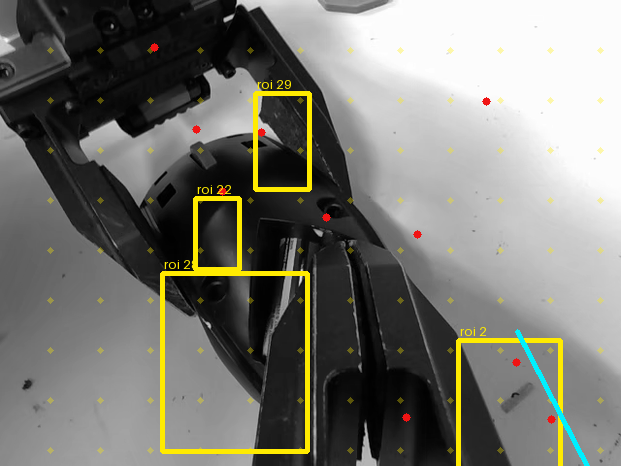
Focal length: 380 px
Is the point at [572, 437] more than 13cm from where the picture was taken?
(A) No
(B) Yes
(A) No
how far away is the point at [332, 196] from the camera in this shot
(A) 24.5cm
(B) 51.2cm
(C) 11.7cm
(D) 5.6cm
(C) 11.7cm
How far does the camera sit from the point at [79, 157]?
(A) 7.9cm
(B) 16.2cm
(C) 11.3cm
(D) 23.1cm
(C) 11.3cm
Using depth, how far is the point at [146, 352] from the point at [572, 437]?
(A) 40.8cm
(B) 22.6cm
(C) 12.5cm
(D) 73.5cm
(C) 12.5cm
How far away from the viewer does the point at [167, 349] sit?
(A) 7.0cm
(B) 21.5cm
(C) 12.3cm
(C) 12.3cm
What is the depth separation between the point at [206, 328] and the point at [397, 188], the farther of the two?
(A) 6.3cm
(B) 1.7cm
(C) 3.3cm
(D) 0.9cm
(C) 3.3cm
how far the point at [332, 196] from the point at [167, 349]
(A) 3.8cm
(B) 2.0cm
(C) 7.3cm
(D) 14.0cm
(C) 7.3cm
